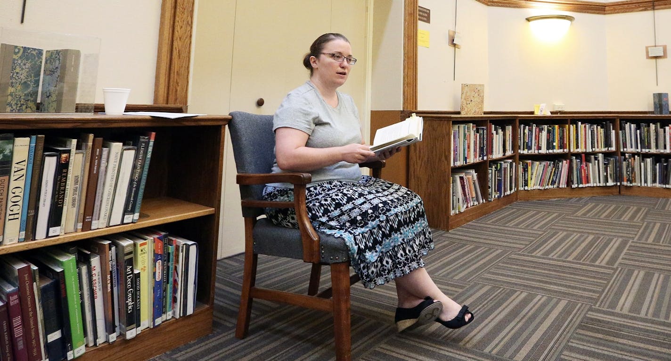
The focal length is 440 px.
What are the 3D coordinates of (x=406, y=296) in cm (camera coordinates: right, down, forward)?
(27, 44, 170)

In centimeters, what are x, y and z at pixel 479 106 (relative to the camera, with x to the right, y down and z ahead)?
(137, -70, 421)

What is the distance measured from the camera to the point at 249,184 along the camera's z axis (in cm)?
157

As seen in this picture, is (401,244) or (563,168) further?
(563,168)

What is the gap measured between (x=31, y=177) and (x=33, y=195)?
1.9 inches

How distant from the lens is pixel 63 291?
4.14 feet

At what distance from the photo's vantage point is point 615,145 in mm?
5008

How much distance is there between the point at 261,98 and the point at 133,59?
94 centimetres

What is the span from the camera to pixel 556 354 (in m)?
1.57

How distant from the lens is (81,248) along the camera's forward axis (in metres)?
1.41

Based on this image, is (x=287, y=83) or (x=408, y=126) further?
(x=287, y=83)

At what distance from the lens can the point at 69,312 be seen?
4.20 feet

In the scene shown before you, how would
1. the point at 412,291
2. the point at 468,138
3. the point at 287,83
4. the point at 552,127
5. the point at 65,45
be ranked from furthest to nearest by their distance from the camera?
the point at 552,127, the point at 468,138, the point at 287,83, the point at 412,291, the point at 65,45

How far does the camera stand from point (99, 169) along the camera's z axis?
4.41 ft

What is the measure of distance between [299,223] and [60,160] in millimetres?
722

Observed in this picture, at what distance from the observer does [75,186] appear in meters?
1.29

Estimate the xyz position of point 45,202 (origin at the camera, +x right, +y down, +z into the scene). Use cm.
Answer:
(-80, 6, 123)

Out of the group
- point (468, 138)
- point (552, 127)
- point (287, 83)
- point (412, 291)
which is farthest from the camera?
point (552, 127)

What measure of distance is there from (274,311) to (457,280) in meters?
1.00

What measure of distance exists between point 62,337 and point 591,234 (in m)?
3.37

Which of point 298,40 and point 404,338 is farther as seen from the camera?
point 298,40

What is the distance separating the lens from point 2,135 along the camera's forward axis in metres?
1.13

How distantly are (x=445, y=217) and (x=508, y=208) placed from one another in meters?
1.20
